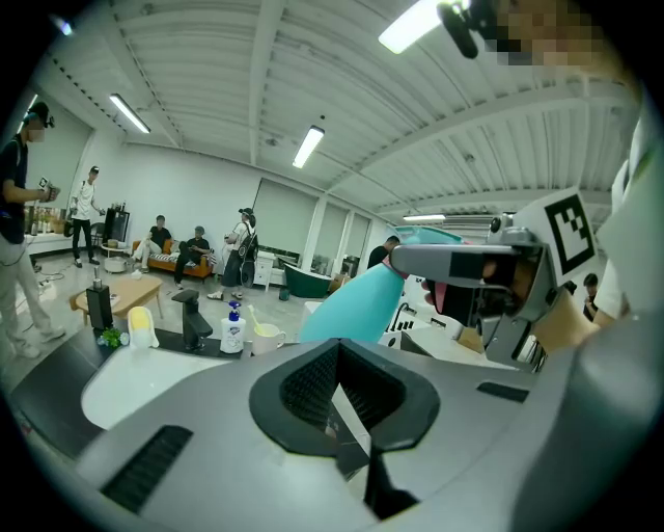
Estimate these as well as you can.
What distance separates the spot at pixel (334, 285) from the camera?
377.8 cm.

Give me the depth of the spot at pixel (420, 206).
321.0 cm.

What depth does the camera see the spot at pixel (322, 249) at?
433.0 cm.

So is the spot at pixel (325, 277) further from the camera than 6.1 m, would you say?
No.

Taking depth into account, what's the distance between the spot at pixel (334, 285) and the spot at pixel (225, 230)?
286.5 cm.

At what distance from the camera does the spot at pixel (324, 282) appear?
350.2 cm.

